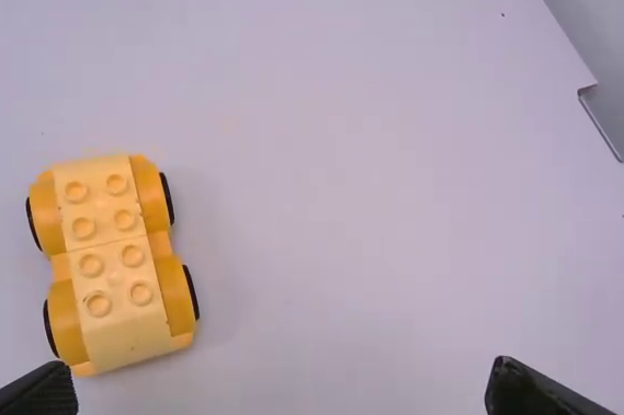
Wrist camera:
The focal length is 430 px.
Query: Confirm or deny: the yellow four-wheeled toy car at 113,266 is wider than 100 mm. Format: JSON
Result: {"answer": false}
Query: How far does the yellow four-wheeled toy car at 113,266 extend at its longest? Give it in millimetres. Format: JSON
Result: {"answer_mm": 89}
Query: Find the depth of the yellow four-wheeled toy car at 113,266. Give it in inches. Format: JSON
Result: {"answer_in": 6.7}
